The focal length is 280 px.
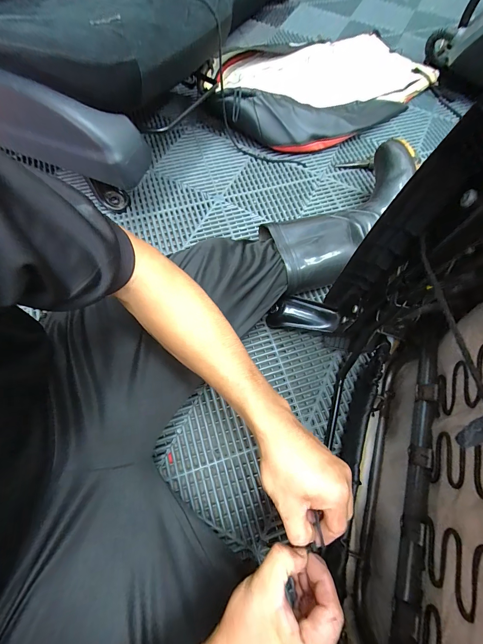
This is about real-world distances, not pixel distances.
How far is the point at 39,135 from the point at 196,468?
0.662m

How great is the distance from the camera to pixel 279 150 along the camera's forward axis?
729mm

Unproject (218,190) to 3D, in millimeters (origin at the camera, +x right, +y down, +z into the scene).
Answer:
(-58, -327, 698)

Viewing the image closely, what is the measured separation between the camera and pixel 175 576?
0.337 meters

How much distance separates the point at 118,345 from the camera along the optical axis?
16.04 inches

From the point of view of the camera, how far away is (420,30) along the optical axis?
102.1 centimetres

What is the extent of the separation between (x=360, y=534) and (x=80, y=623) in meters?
0.350

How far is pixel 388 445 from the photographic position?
40.1cm

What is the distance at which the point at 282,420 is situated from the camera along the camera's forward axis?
28.5 cm

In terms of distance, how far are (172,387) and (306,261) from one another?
34.8 centimetres

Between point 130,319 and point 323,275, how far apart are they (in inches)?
13.91

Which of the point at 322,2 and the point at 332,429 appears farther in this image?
the point at 322,2

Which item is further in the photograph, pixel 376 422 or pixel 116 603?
pixel 376 422

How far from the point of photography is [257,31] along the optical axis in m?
0.928

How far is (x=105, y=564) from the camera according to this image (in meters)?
0.325

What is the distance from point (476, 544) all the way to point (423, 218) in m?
0.282

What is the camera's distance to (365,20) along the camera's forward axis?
3.176ft

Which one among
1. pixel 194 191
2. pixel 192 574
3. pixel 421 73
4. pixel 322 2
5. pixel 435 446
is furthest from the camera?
pixel 322 2

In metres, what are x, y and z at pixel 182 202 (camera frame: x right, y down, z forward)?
(-0.143, -0.291, 0.683)

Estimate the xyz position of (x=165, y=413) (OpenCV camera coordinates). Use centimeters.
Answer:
(-11.0, 13.2, 40.5)

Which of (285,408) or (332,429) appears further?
(332,429)

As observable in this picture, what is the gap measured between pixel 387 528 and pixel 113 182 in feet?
2.407

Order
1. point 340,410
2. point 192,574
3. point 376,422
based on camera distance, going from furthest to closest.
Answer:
point 340,410 > point 376,422 > point 192,574
